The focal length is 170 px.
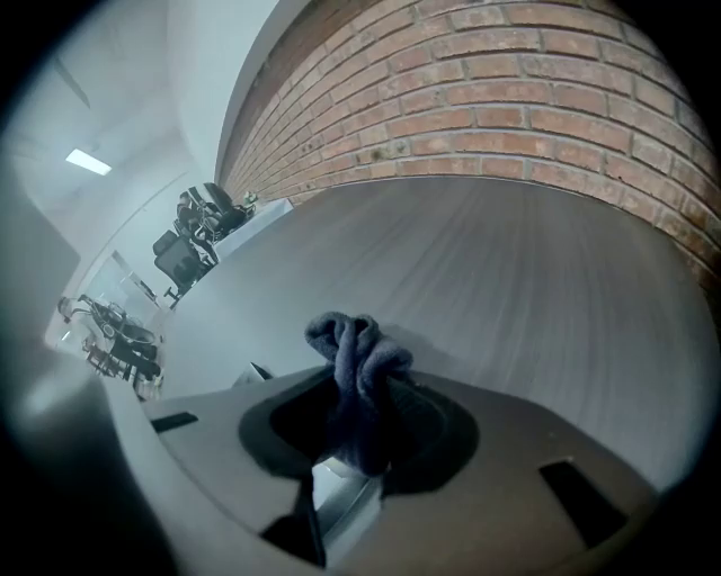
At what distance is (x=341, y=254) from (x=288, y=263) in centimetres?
11.5

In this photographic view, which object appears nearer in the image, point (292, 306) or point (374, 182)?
point (292, 306)

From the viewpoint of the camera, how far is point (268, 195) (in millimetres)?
1245

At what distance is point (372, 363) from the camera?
9.4 centimetres

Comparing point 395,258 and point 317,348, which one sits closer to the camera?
point 317,348

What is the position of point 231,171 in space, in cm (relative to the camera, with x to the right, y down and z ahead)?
(-147.4, -133.7, 148.2)

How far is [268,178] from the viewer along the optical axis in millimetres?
1052

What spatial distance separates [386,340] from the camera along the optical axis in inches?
3.93

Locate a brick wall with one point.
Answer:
(507, 101)

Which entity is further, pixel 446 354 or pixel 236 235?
pixel 236 235

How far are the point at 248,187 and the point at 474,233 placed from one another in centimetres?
205.4

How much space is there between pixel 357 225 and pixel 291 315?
0.215 m

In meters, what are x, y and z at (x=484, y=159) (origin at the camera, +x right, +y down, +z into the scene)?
(0.304, -0.304, 0.293)

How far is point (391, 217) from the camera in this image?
0.304m

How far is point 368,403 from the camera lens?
8.9 centimetres

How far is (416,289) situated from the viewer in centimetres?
17.2

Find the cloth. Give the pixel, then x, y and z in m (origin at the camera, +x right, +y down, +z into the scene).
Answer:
[357, 384], at (0.000, 0.059, 0.093)

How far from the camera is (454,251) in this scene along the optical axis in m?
0.191

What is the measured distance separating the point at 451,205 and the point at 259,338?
14.83 inches
